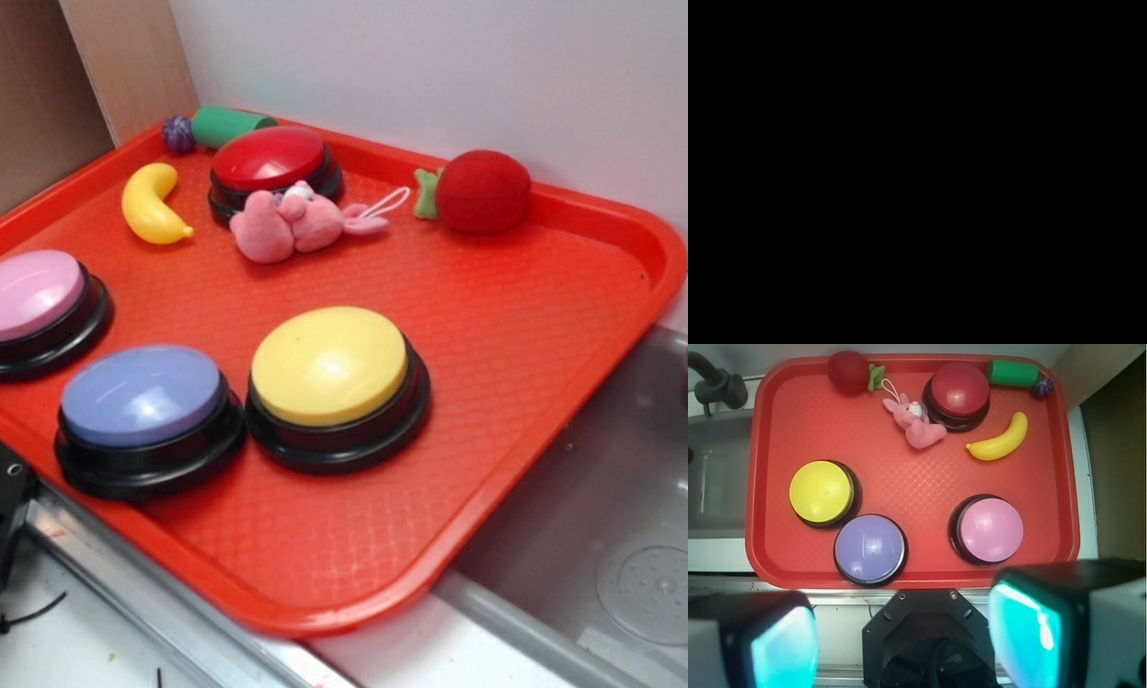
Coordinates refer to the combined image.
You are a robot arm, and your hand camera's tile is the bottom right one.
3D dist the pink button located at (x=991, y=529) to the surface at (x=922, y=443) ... 13.1 cm
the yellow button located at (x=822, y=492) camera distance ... 26.3 cm
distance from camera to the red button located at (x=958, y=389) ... 28.0 cm
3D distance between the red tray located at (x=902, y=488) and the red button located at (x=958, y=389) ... 13.8 cm
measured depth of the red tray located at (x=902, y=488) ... 30.1 cm
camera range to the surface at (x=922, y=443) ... 28.6 cm
